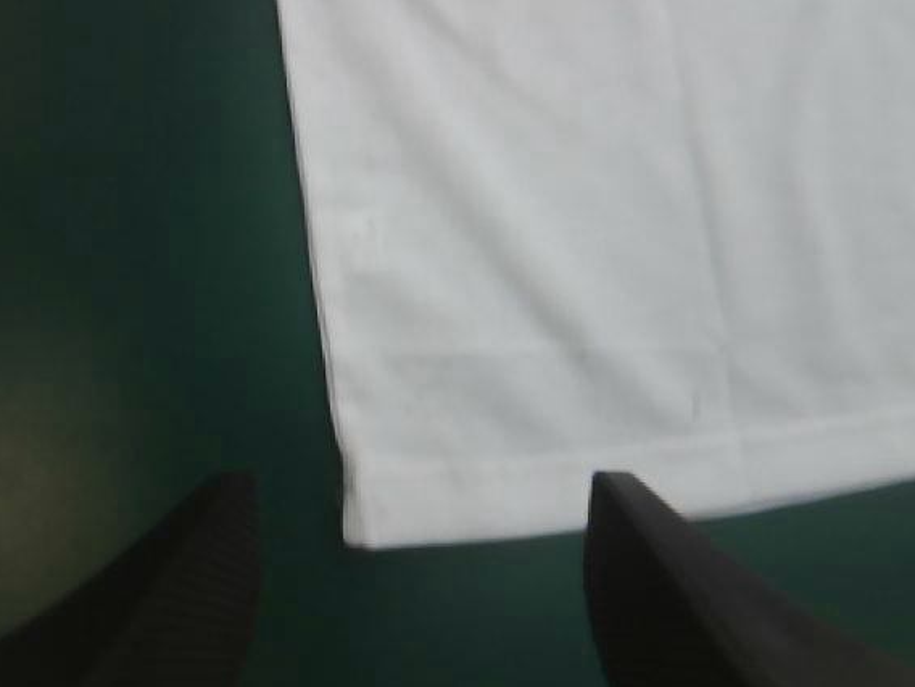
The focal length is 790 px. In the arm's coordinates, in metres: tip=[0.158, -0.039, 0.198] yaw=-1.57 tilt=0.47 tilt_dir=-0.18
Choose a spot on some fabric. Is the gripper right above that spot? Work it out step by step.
Fabric: pixel (625, 208)
Spot straight below the gripper: (390, 460)
Offset right in the picture ~ 0.081 m
Offset up in the picture ~ 0.081 m
Picture right, in the arm's axes = (cos(yaw), sin(yaw)) = (cos(-1.57), sin(-1.57)) = (0.001, -1.000)
Picture up, in the arm's axes = (-sin(yaw), cos(yaw)) = (1.000, 0.001)
Move = offset right * picture right + offset up * picture up = 0.081 * (0.001, -1.000) + 0.081 * (1.000, 0.001) = (0.081, -0.081) m
New position = tip + move = (0.158, -0.039) + (0.081, -0.081) = (0.239, -0.120) m
Distance to move = sqrt(0.081**2 + (-0.081)**2) = 0.115 m
Lined up (within 0.02 m)? 0.115 >= 0.02, so no
